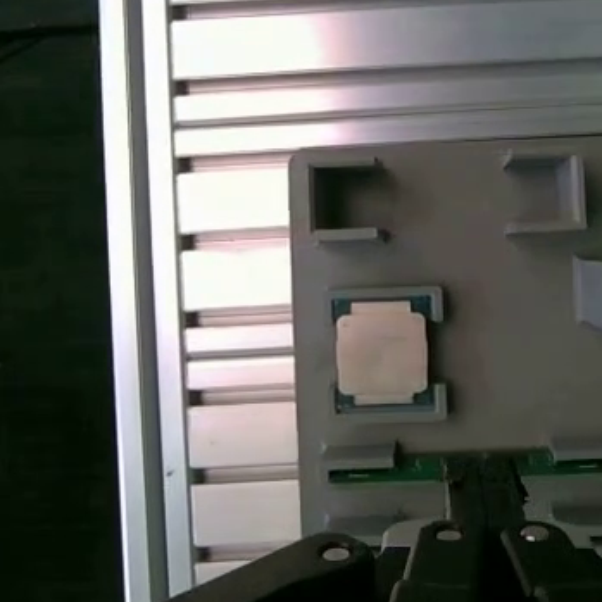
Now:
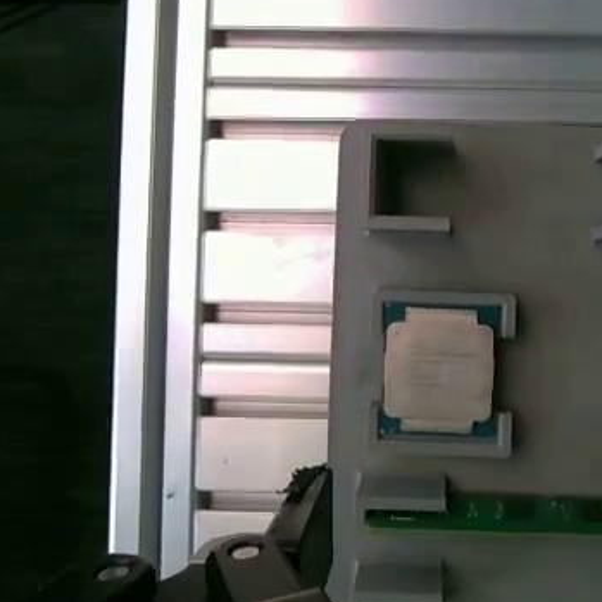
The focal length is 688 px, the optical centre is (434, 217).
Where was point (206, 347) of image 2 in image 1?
[190, 348]
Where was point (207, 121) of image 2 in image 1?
[177, 159]
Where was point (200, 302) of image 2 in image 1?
[183, 311]
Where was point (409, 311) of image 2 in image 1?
[354, 306]
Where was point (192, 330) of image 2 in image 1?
[177, 335]
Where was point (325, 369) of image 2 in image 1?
[291, 359]
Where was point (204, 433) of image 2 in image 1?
[194, 421]
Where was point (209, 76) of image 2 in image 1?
[175, 121]
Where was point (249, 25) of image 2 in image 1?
[206, 74]
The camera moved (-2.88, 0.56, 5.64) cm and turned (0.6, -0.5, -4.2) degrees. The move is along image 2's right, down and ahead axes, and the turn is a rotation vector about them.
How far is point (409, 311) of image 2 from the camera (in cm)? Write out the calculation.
Same point in image 1: (354, 306)
Lens distortion: small
With the camera's turn undone = (354, 306) rotated by (-0.6, 0.5, 4.2) degrees = (353, 307)
Shift in x = 353 − 409 = -56 px
Pixels from centre = 353 − 434 = -81 px
Depth = (focal length × move right − pixels from centre × move ahead) / shift = (688 × (-2.88) − (-81) × 5.64) / (-56) = (-1981.44 − (-456.84)) / (-56) = -1524.6 / (-56) = 27.2 cm
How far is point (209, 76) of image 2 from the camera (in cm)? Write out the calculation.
Same point in image 1: (175, 121)
Lens distortion: small
With the camera's turn undone = (175, 121) rotated by (-0.6, 0.5, 4.2) degrees = (190, 110)
Shift in y = 110 − 76 = 34 px
Pixels from centre = 110 − 217 = -107 px
Depth = (focal length × move down − pixels from centre × move ahead) / shift = (688 × 0.56 − (-107) × 5.64) / 34 = (385.28 − (-603.48)) / 34 = 988.76 / 34 = 29.1 cm
